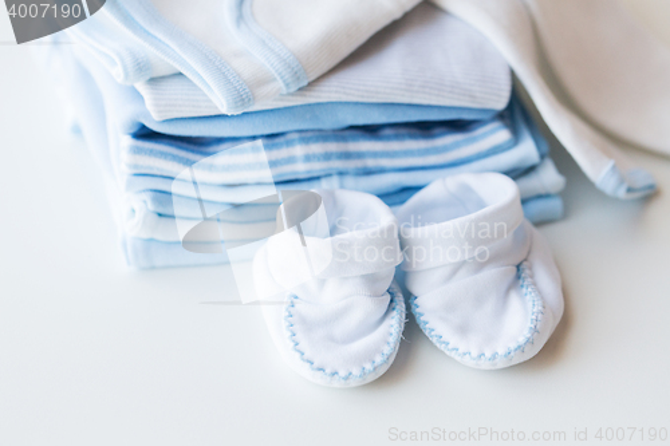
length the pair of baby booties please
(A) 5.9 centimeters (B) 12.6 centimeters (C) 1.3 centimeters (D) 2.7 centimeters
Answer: B
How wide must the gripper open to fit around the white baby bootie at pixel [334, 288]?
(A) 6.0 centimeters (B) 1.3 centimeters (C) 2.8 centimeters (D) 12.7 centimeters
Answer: A
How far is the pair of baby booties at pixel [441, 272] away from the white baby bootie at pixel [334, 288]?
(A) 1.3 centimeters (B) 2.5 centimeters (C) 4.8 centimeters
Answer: C
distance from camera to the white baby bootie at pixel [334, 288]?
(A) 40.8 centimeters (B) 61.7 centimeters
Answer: A
